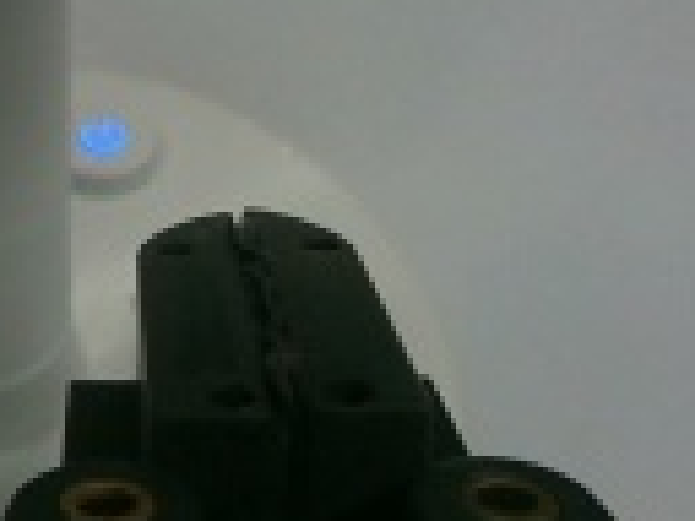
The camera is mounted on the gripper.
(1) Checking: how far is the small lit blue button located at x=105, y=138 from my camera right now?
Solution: 16.3 centimetres
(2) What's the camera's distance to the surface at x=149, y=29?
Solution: 22.9 centimetres
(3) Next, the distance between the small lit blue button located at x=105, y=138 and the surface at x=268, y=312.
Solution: 8.4 centimetres
